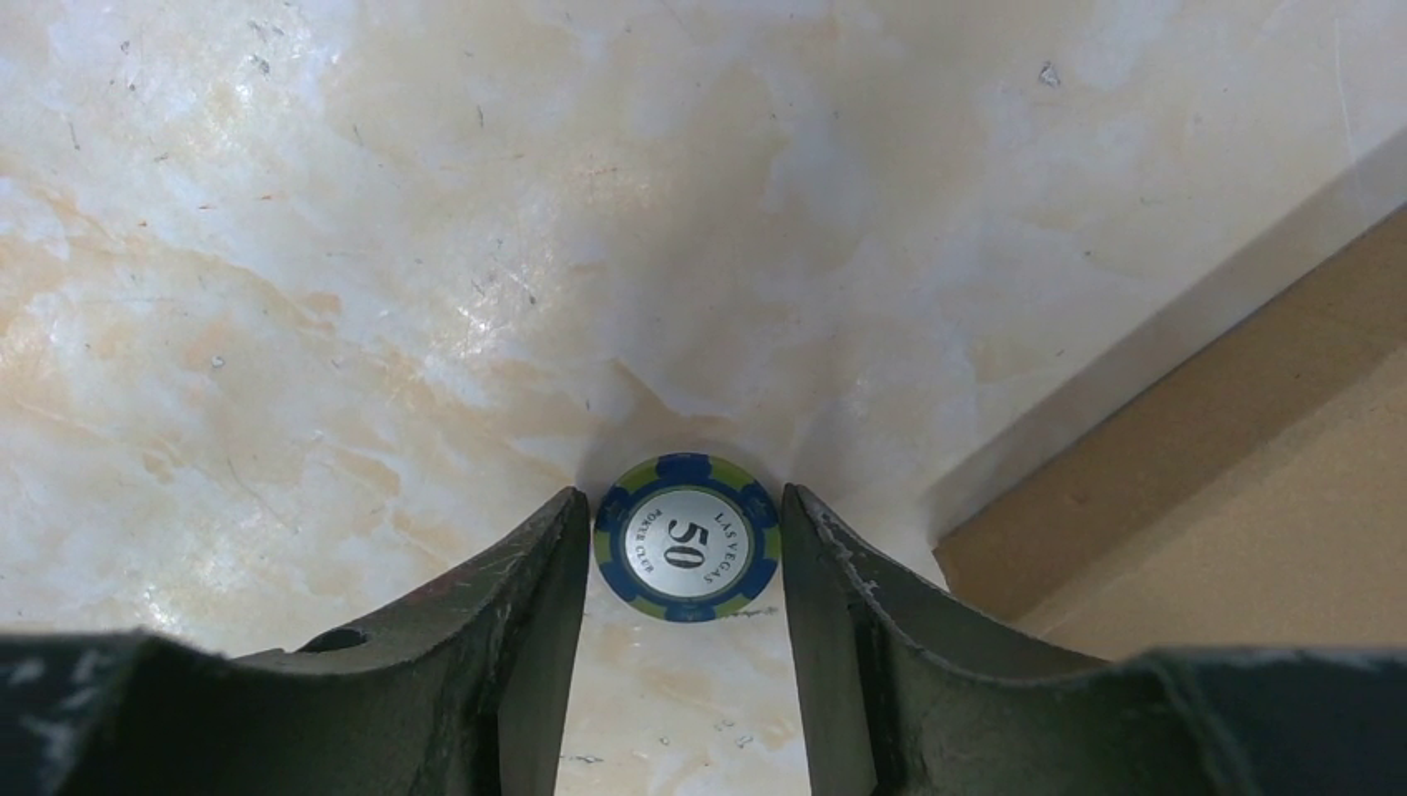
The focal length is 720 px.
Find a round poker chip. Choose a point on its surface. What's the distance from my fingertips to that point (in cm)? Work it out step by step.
Where the fingertips would meet: at (685, 501), depth: about 14.9 cm
Round poker chip: at (686, 514), depth: about 14.7 cm
Forward = object depth - fingertip depth = 14.7 - 14.9 = -0.2 cm
Right of the fingertips: about 0.0 cm
Down from the fingertips: about 0.2 cm
Straight-line distance = sqrt(forward^2 + right^2 + down^2) = sqrt((-0.2)^2 + 0.0^2 + 0.2^2) = 0.3 cm
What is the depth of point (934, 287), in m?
0.135
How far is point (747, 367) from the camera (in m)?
0.141
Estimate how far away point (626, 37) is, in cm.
12.1
